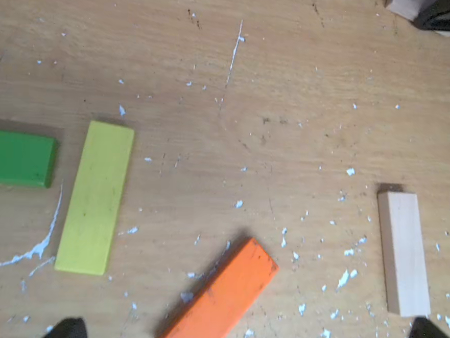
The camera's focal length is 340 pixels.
> Does the yellow-green block at (81, 255) measure less than 51 millimetres from side to side?
yes
> What distance separates the yellow-green block at (81, 255) from the camera, in mm? Tell me briefly.
It's 209 millimetres away.
> In the actual world, the orange plank at (197, 332) is how far from the yellow-green block at (81, 255), in mm? Tell me briefly.
Roughly 85 millimetres.
> I'd like the distance from the camera to the orange plank at (197, 332). Measure in mm. Tell me briefly.
Around 218 millimetres.
